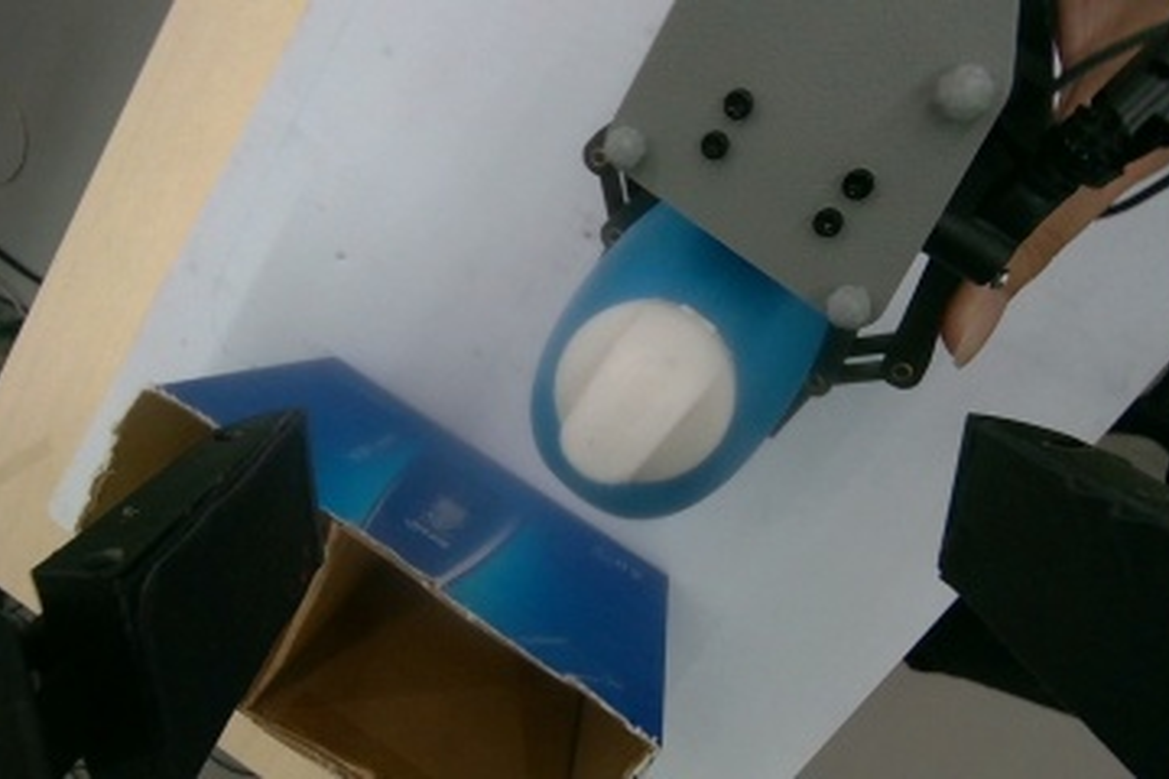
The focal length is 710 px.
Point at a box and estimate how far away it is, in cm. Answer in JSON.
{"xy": [465, 663], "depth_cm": 40.1}
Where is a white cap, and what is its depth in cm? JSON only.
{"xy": [644, 371], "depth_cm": 12.8}
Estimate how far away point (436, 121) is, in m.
0.408
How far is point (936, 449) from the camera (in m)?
0.392
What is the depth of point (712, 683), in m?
0.432
